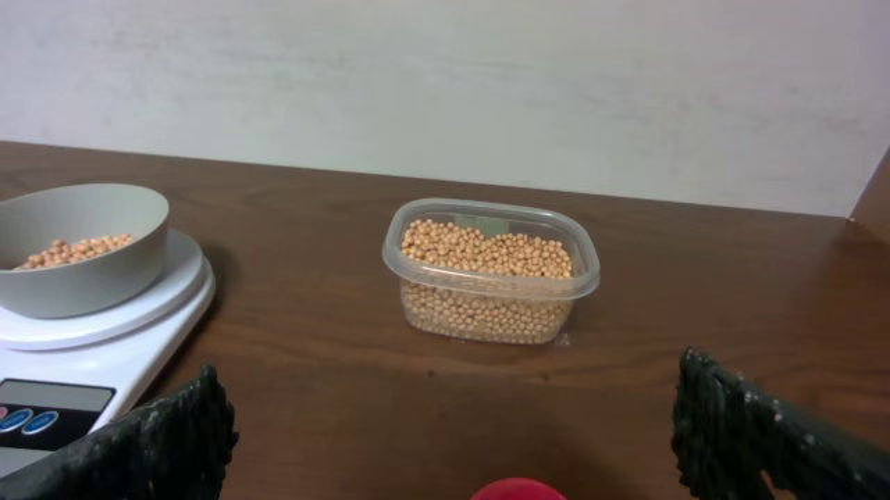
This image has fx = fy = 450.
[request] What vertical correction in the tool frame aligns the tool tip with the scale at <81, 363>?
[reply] Move 11 cm down.
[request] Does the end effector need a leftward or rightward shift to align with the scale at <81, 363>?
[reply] From what I can see, left.
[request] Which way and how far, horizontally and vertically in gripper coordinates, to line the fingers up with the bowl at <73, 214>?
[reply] Move 28 cm left and 5 cm down.
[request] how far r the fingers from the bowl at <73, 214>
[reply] About 37 cm straight-line.
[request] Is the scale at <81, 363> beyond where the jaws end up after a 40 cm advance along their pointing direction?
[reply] no
